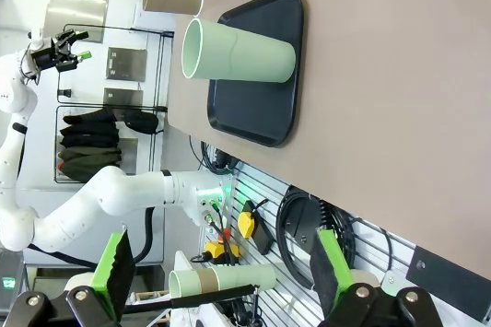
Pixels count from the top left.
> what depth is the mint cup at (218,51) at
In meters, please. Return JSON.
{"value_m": 0.434}
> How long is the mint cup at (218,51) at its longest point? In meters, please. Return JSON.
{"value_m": 0.173}
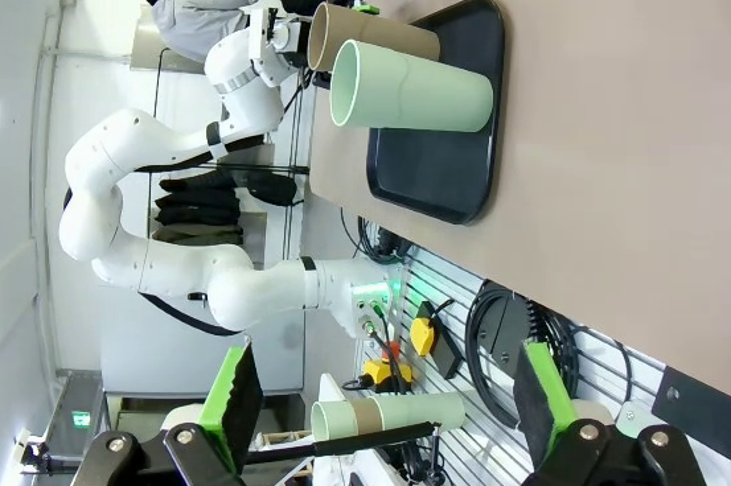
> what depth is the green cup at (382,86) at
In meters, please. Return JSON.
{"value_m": 0.433}
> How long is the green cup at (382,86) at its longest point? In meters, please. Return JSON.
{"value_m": 0.172}
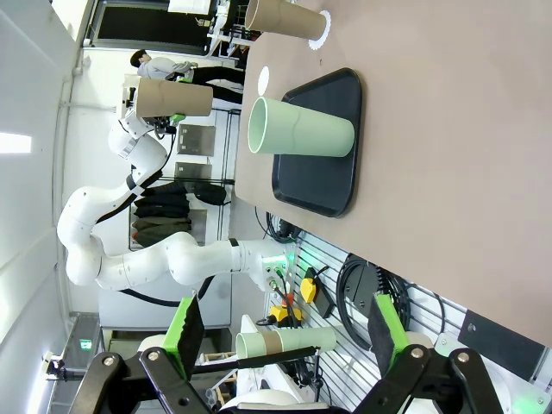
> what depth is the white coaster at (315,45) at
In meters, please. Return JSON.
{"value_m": 0.616}
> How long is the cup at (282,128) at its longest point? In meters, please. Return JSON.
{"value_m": 0.173}
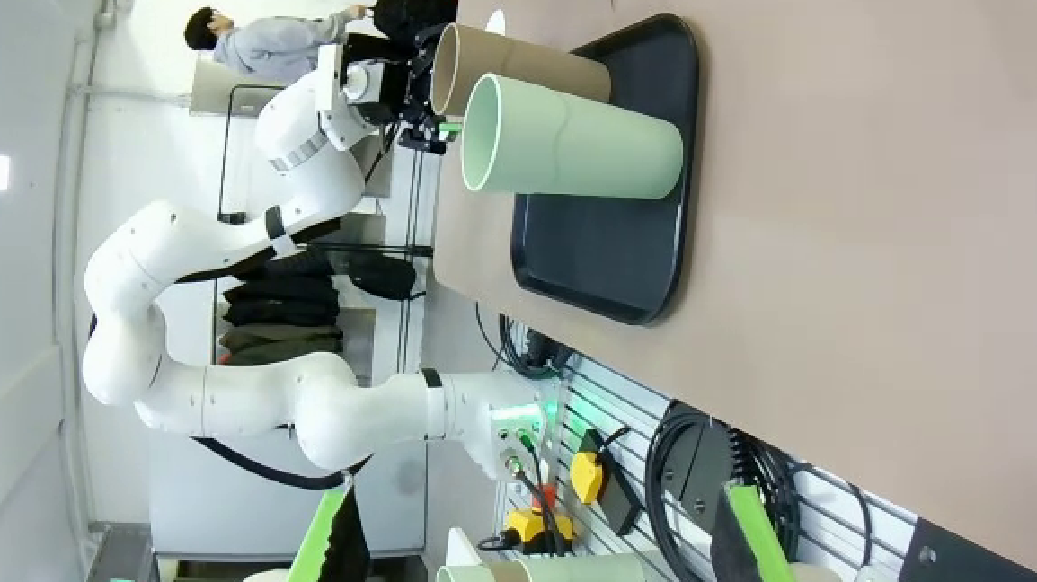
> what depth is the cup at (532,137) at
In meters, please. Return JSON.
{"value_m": 0.433}
